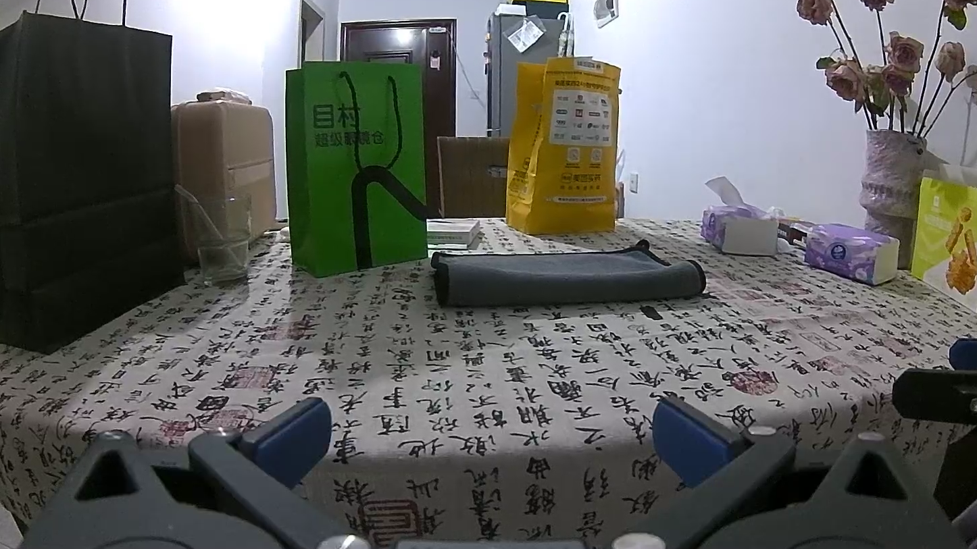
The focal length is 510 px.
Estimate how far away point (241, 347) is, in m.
0.394
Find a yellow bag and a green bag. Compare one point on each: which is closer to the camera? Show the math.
Yellow bag: at (561, 161), depth ≈ 83.0 cm
Green bag: at (355, 119), depth ≈ 59.5 cm
Comparison: 59.5 < 83.0
Closer to the camera: green bag
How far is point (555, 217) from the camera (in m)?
0.870
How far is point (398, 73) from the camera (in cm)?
62.0
